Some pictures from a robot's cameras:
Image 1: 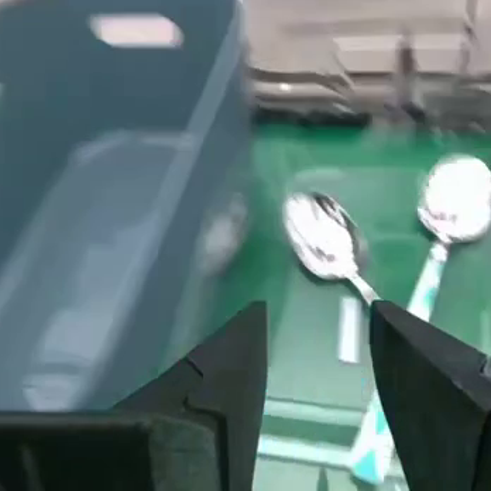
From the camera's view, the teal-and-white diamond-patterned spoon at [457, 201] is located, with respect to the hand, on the right.
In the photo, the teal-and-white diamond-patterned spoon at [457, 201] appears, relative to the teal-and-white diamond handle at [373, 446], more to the right.
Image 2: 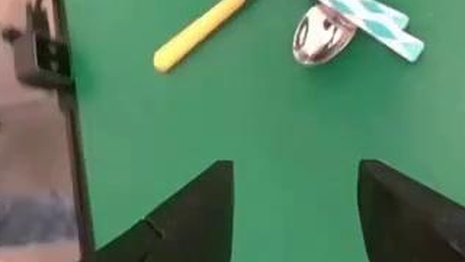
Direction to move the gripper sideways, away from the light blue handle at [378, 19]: left.
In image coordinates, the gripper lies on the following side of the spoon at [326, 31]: left.
